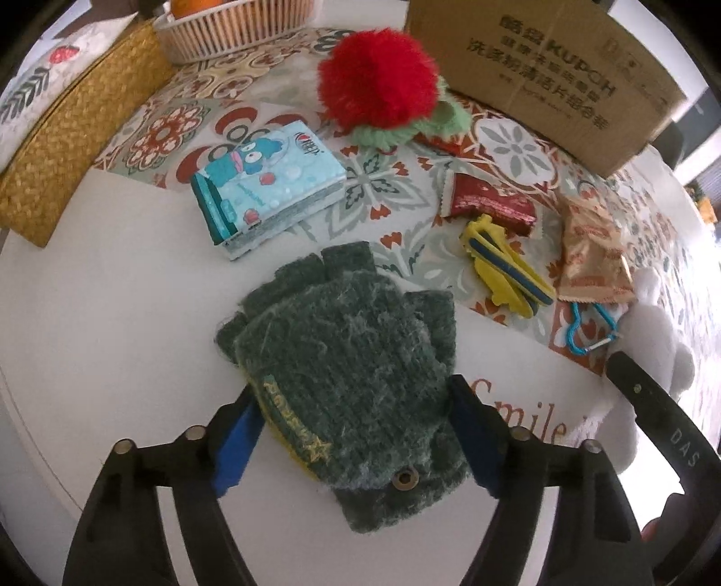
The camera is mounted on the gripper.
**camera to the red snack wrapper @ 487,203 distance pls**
about 13.3 centimetres

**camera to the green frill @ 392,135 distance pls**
about 14.0 centimetres

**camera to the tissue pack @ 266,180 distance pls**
about 11.6 centimetres

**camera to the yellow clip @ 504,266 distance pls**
about 11.1 centimetres

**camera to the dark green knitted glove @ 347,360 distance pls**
about 9.6 centimetres

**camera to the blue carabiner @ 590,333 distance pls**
about 13.6 centimetres

